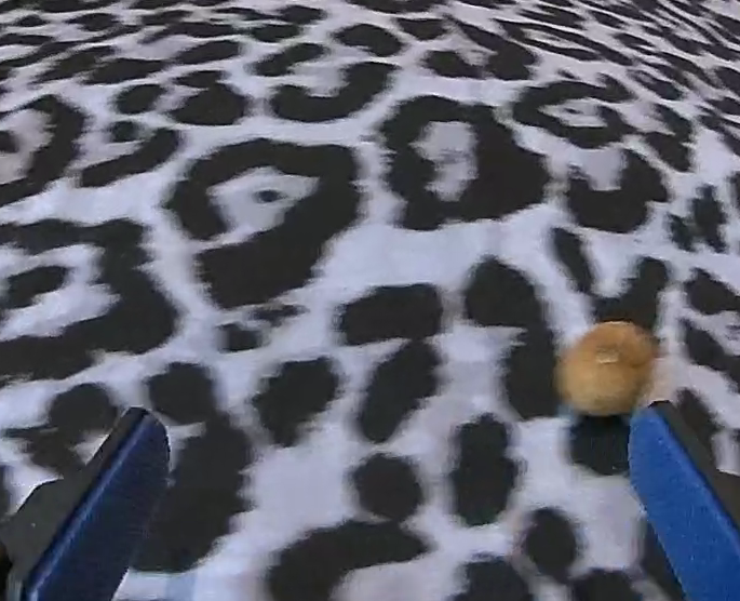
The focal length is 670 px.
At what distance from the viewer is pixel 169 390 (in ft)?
0.576

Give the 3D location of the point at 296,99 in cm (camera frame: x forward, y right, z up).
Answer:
(26.4, -3.1, 8.2)

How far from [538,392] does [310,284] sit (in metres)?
0.076

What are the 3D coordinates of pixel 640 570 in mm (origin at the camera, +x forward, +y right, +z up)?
(149, 67, -70)

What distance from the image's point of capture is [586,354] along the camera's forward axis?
0.174 metres

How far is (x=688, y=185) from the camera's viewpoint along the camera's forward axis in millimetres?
254

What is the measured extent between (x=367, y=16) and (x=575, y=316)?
0.208 meters

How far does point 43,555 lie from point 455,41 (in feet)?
1.003

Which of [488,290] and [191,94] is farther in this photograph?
[191,94]

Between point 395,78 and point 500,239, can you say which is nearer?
point 500,239

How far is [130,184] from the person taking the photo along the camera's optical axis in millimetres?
226

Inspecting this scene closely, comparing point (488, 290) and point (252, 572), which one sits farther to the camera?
point (488, 290)

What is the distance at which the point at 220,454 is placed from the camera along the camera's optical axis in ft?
0.540

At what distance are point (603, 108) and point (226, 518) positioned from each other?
9.36 inches

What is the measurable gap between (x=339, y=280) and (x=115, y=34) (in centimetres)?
20.2

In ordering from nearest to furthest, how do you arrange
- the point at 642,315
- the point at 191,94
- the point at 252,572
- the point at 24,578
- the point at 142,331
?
the point at 24,578 → the point at 252,572 → the point at 142,331 → the point at 642,315 → the point at 191,94

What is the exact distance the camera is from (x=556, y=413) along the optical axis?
0.595 ft

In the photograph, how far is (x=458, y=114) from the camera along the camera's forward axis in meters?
0.267

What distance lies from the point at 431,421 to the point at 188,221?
4.13 inches

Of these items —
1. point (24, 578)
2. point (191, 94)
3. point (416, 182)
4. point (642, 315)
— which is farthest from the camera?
point (191, 94)

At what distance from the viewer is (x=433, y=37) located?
318 millimetres

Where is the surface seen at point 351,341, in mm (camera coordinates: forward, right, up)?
(193, -5, -12)

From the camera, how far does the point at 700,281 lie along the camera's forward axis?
22.0cm
